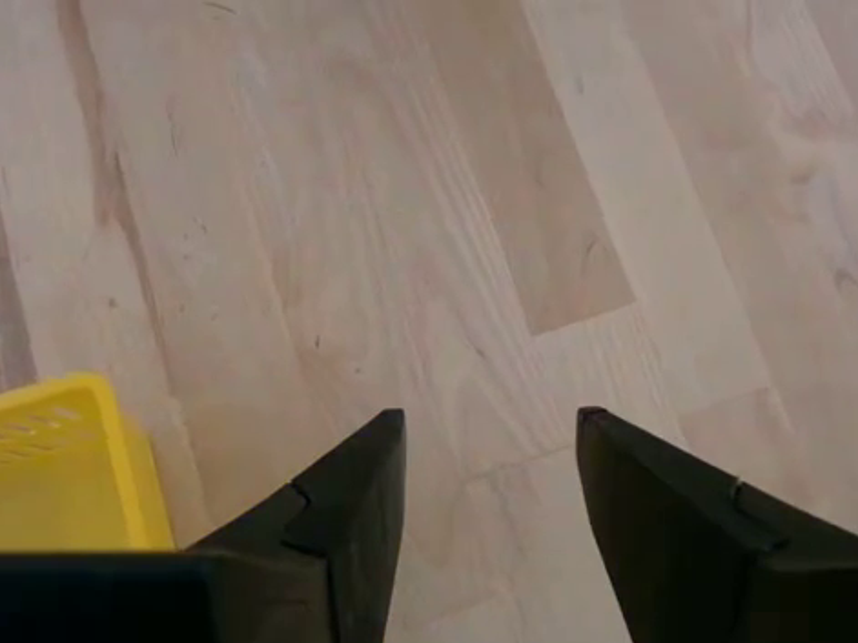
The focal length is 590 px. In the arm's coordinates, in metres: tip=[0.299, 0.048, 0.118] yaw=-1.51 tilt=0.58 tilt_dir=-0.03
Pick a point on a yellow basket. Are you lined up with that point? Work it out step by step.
Yellow basket: at (15, 472)
Where the gripper would land: (442, 449)
Offset right in the image ≈ -0.151 m
Offset up in the image ≈ -0.009 m
Image right, in the arm's axes = (cos(yaw), sin(yaw)) = (cos(-1.51), sin(-1.51)) = (0.061, -0.998)
Image up, in the arm's axes = (-sin(yaw), cos(yaw)) = (0.998, 0.061)
Move = offset right * image right + offset up * image up = -0.151 * (0.061, -0.998) + (-0.009) * (0.998, 0.061) = (-0.018, 0.150) m
Goal = tip + move = (0.299, 0.048) + (-0.018, 0.150) = (0.281, 0.198) m
Distance to move = sqrt((-0.018)^2 + 0.150^2) = 0.151 m
Lined up (within 0.02 m)? 0.151 >= 0.02, so no
